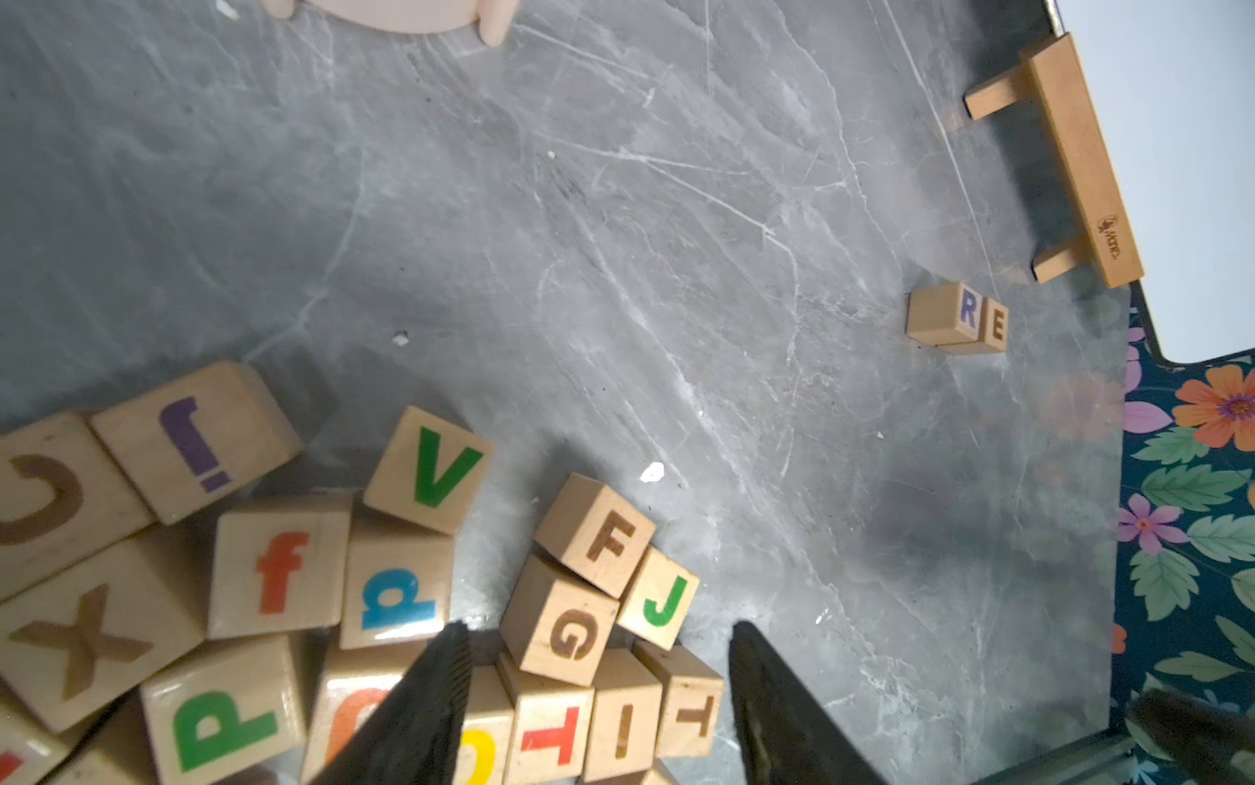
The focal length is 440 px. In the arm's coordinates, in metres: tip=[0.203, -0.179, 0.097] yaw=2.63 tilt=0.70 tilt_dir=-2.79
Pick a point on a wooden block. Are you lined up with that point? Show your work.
Wooden block: at (202, 434)
Going straight down, the gripper lands at: (500, 544)
Gap right in the image ≈ -0.082 m
Gap up in the image ≈ 0.042 m
Image right, in the arm's axes = (cos(yaw), sin(yaw)) = (cos(2.63), sin(2.63)) = (-0.872, 0.490)
Image up, in the arm's axes = (-sin(yaw), cos(yaw)) = (-0.490, -0.872)
Move = gap right × image right + gap up × image up = -0.082 × (-0.872, 0.490) + 0.042 × (-0.490, -0.872) = (0.051, -0.077) m
Goal = tip + move = (0.203, -0.179) + (0.051, -0.077) = (0.254, -0.256) m
Length of the move = √(0.051² + (-0.077)²) = 0.092 m
Lined up (within 0.02 m)? 0.092 ≥ 0.02, so no
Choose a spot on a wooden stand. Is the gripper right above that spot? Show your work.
Wooden stand: at (1048, 80)
Going straight down, the gripper lands at: (500, 544)
Gap right in the image ≈ 0.355 m
Gap up in the image ≈ 0.258 m
Image right, in the arm's axes = (cos(yaw), sin(yaw)) = (cos(2.63), sin(2.63)) = (-0.872, 0.490)
Image up, in the arm's axes = (-sin(yaw), cos(yaw)) = (-0.490, -0.872)
Move = gap right × image right + gap up × image up = 0.355 × (-0.872, 0.490) + 0.258 × (-0.490, -0.872) = (-0.436, -0.051) m
Goal = tip + move = (0.203, -0.179) + (-0.436, -0.051) = (-0.233, -0.230) m
Length of the move = √((-0.436)² + (-0.051)²) = 0.439 m
Lined up (within 0.02 m)? 0.439 ≥ 0.02, so no
